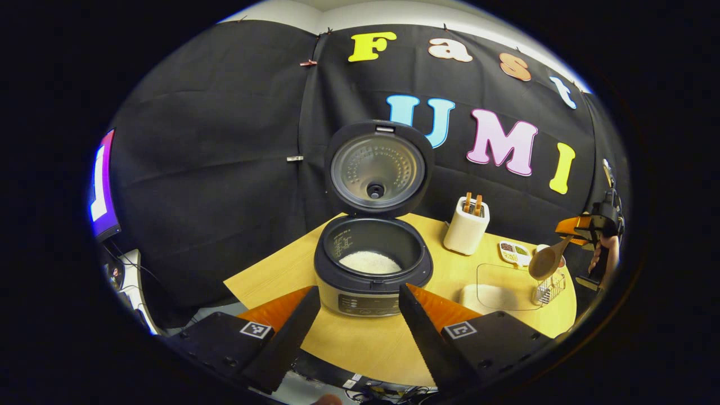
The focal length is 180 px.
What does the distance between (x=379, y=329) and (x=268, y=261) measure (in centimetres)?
38.3

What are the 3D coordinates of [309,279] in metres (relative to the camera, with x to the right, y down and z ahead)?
(-0.140, 0.226, 0.433)

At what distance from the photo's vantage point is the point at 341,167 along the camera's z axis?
39.0 cm

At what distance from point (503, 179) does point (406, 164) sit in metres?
0.635

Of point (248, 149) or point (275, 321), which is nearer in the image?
point (275, 321)

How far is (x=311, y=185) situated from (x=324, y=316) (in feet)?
2.941

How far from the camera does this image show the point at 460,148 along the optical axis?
0.716 metres

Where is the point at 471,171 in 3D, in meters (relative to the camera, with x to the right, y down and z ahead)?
(0.521, -0.182, 0.720)

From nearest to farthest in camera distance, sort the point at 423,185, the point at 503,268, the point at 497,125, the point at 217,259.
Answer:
the point at 423,185, the point at 503,268, the point at 497,125, the point at 217,259

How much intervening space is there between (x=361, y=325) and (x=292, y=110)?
1.145 meters

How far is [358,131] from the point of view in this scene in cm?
31.8

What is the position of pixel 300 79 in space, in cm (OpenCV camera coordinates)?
(-37.1, -88.4, 79.2)

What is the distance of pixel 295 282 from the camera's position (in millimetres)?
418

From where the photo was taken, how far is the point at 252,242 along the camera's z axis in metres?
0.853

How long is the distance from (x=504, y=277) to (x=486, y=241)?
249 millimetres

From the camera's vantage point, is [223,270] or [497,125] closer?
[497,125]

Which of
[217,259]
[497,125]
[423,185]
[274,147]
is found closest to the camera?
[423,185]

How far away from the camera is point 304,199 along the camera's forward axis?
43.76 inches

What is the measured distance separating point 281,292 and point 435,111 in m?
1.012

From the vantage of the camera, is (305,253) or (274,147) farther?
(274,147)

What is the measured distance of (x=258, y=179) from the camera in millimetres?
814

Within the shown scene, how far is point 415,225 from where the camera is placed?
768 millimetres

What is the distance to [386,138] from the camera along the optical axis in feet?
1.074
